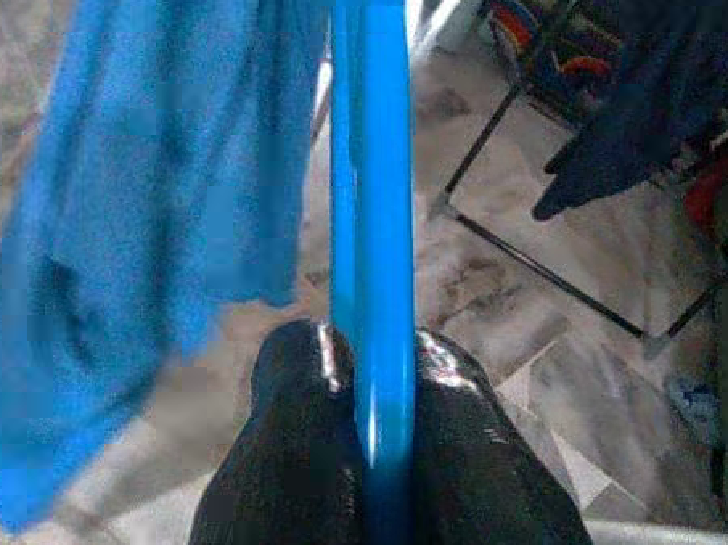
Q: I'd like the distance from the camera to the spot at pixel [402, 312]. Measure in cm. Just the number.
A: 7.2
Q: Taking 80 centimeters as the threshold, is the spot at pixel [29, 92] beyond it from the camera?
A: Yes.
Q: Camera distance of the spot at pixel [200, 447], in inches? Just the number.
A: 34.0
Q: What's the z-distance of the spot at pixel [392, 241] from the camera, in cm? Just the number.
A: 7.5
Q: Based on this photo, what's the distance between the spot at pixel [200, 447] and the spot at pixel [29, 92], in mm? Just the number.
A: 736
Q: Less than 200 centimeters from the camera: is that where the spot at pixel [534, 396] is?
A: Yes.
